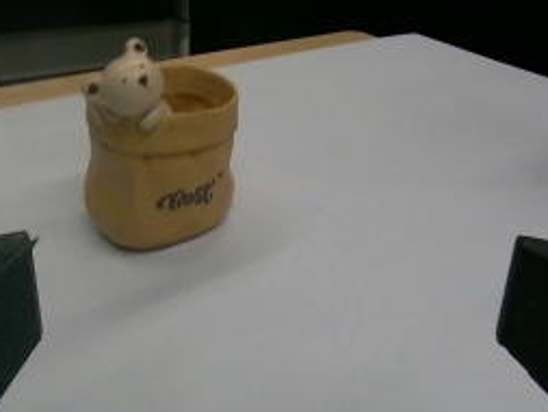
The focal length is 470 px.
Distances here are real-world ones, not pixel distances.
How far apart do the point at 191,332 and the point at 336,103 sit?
0.299 metres

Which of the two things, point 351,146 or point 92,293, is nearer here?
point 92,293

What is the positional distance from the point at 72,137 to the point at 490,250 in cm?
29.2

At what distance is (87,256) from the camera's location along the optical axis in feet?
0.784

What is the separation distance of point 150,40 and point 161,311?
5.837ft

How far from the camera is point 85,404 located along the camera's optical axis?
6.73 inches

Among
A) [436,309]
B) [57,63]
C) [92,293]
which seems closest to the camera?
[92,293]

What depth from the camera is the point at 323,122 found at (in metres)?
0.408

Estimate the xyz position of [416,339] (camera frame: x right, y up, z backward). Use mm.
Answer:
(65, -62, -223)

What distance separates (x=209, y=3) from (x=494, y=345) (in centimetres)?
190.7

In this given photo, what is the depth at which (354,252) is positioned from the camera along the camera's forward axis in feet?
0.886

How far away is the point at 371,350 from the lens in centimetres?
21.3

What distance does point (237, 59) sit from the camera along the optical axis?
1.901 feet

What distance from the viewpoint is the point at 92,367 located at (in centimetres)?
18.5

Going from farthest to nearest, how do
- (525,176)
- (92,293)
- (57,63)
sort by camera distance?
1. (57,63)
2. (525,176)
3. (92,293)

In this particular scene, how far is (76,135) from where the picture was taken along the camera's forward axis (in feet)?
1.134

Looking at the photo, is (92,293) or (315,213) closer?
(92,293)

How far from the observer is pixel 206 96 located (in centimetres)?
26.8

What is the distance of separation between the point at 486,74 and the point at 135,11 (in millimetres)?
1479

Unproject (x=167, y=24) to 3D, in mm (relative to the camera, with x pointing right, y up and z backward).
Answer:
(-415, 700, -1813)

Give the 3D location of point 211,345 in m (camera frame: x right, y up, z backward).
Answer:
(-0.028, -0.062, -0.203)

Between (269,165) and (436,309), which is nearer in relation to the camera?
(436,309)

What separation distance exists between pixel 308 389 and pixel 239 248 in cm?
9.2
